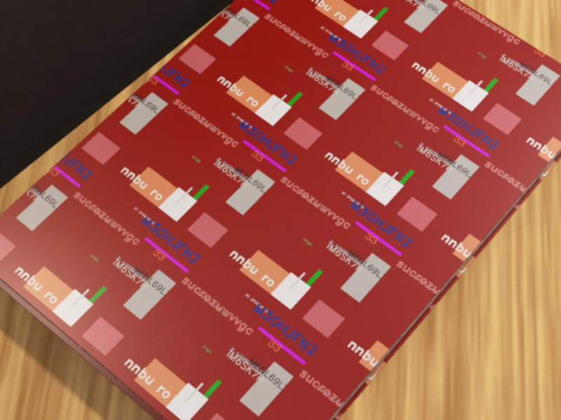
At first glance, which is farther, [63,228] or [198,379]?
[63,228]

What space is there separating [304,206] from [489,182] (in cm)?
6.8

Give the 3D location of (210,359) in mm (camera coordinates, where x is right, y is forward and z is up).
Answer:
(-24, 382, -50)

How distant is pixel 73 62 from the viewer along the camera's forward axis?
0.414 metres

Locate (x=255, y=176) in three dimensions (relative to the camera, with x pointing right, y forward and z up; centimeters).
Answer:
(-0.9, 41.6, 1.2)

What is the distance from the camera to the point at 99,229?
40.6 centimetres

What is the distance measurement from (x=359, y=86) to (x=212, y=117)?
57 mm

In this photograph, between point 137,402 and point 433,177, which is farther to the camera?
point 433,177

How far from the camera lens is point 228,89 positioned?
1.426ft

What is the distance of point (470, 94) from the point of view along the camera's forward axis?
0.433 metres

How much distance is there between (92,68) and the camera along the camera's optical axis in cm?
42.5

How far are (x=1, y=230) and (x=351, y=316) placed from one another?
0.128m

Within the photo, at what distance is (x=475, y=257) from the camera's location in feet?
1.360

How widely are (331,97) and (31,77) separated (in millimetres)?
112

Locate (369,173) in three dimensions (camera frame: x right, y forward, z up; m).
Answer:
(0.033, 0.417, 0.013)

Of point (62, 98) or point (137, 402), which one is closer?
point (137, 402)

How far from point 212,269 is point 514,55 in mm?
146

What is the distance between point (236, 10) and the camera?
1.486 feet

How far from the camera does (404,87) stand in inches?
17.12

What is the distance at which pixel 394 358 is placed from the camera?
15.64 inches

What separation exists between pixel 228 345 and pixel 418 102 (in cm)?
12.0
